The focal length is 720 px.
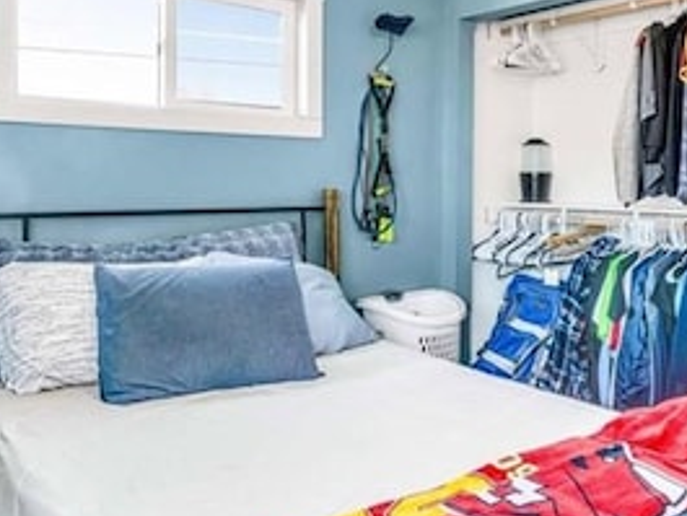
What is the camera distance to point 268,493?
5.09ft

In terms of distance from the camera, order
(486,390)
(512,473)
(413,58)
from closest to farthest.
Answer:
(512,473), (486,390), (413,58)

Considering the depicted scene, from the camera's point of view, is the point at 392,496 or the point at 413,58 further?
the point at 413,58

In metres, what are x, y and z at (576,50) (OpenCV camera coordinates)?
(1.27, -1.13, 3.78)

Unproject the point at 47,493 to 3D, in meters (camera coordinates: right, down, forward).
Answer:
(-0.60, 0.48, 1.57)

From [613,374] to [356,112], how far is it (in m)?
1.67

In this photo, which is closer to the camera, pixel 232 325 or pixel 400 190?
pixel 232 325

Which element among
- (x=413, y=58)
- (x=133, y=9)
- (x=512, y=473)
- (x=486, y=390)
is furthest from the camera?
(x=413, y=58)

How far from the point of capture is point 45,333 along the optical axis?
2.24 meters

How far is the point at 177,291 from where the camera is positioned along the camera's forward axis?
7.45ft

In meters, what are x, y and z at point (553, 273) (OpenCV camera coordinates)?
(1.03, 0.06, 3.50)

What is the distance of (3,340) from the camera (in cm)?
225

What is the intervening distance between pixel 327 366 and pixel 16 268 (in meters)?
1.06

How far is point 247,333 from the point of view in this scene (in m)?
2.30

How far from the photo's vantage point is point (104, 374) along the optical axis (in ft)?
7.10

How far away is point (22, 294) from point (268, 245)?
0.95 metres

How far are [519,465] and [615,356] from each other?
5.44 feet

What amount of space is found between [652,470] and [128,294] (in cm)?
151

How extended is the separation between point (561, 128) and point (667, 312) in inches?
53.7

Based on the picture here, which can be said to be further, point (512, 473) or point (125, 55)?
point (125, 55)

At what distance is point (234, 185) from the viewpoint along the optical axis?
3141mm

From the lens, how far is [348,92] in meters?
3.46

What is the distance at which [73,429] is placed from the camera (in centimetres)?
192
